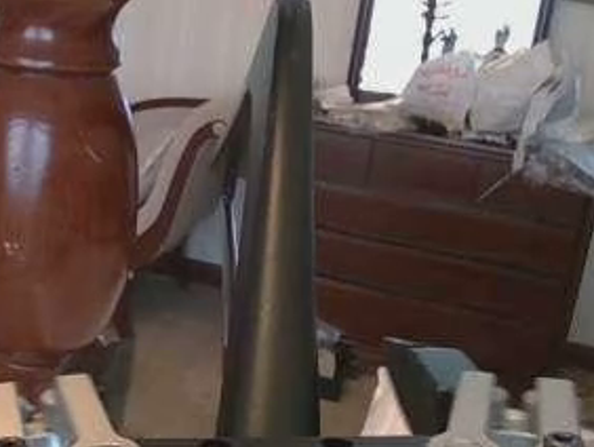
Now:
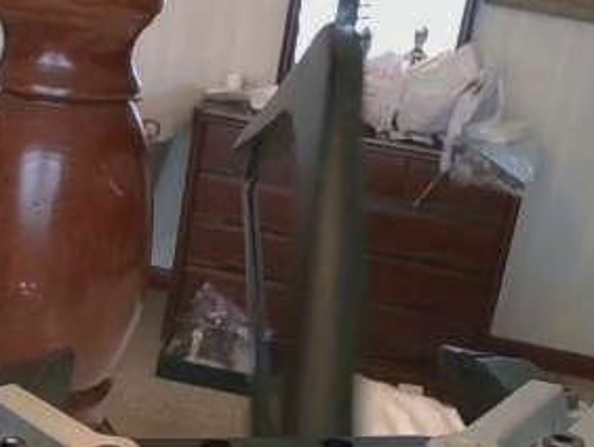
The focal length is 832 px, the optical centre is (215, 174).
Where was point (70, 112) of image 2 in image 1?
[52, 83]
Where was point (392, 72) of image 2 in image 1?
[465, 71]
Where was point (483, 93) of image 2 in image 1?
[559, 91]
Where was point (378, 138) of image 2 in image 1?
[449, 137]
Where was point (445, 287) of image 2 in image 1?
[520, 291]
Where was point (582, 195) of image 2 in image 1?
out of view
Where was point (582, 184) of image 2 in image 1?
out of view
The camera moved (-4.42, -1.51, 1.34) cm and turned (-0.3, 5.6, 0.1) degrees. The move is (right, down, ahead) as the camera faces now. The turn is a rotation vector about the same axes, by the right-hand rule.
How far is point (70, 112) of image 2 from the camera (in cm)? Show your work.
Match in image 1: (52, 83)
Lens distortion: small
Without the rotation = (52, 83) rotated by (0.3, -5.6, -0.1) degrees = (-35, 77)
Disparity in x = -35 - 70 = -105 px
Pixels from centre = -35 - 215 = -250 px
Depth = (focal length * move right - pixels from centre * move ahead) / disparity = (832 * (-4.42) - (-250) * 1.34) / (-105) = (-3677.44 - (-335)) / (-105) = -3342.44 / (-105) = 31.8 cm
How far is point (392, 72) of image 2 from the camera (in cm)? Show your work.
Match in image 1: (465, 71)
Lens distortion: small
Without the rotation = (465, 71) rotated by (0.3, -5.6, -0.1) degrees = (379, 69)
Disparity in x = 379 - 392 = -13 px
Pixels from centre = 379 - 215 = 164 px
Depth = (focal length * move right - pixels from centre * move ahead) / disparity = (832 * (-4.42) - 164 * 1.34) / (-13) = (-3677.44 - 219.76) / (-13) = -3897.2 / (-13) = 299.8 cm
